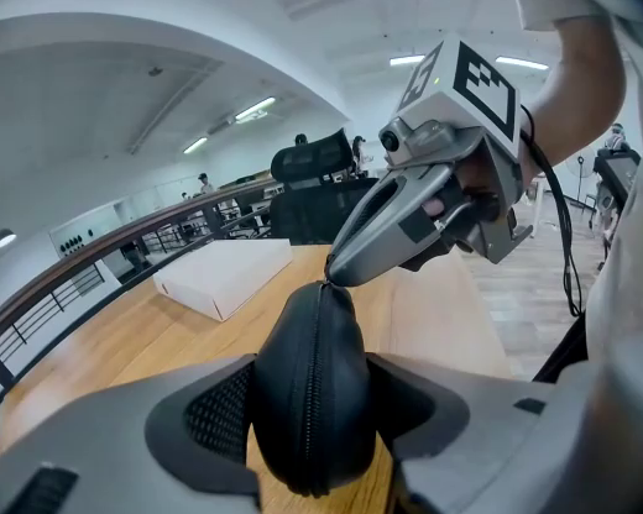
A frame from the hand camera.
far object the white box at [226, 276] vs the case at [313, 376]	the white box
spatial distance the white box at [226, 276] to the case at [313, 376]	299mm
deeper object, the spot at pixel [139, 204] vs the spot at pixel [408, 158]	the spot at pixel [139, 204]
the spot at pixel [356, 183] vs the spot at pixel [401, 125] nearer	the spot at pixel [401, 125]
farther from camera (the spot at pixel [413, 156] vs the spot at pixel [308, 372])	the spot at pixel [413, 156]
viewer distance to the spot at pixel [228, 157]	4552mm
